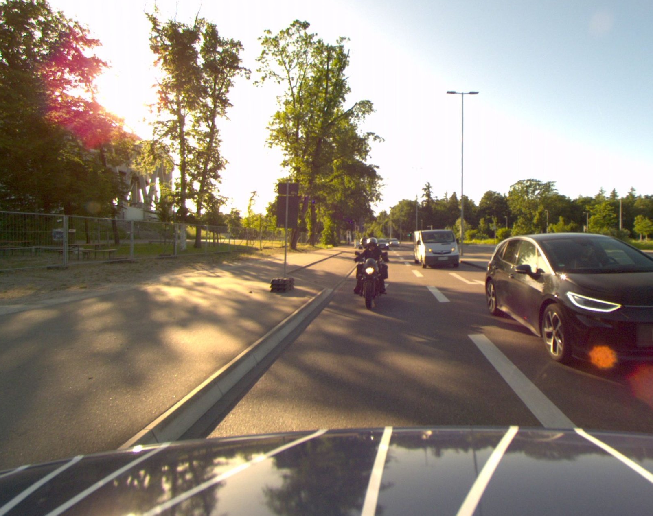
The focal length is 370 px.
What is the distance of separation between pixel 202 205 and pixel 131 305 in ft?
83.5

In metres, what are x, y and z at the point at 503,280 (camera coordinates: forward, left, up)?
(5.85, -3.02, -0.38)

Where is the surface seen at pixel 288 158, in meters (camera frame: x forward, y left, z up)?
(40.22, 3.57, 10.55)

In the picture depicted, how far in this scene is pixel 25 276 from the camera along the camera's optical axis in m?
14.4

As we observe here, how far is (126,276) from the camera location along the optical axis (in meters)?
14.6

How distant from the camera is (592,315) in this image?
11.9ft

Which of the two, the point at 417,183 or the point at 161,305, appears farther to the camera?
the point at 417,183

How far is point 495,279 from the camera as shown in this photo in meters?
6.31

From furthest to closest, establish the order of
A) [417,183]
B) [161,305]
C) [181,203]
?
[417,183], [181,203], [161,305]

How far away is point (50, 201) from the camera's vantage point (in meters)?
30.0

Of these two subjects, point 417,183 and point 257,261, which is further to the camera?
point 417,183

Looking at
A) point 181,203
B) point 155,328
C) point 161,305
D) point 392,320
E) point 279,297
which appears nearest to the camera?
point 155,328

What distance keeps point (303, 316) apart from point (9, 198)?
2907cm

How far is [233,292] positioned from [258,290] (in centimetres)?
69

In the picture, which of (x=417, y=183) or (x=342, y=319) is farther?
(x=417, y=183)

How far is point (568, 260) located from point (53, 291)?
12.3 meters

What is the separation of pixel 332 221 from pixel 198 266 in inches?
1576

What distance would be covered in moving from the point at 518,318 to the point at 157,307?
294 inches

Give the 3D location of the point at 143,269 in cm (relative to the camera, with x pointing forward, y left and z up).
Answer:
(1694, 729, -42)

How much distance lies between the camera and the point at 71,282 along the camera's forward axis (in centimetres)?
1283

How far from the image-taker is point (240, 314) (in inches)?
311

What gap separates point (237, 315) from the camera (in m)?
7.88

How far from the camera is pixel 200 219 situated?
29.6 m
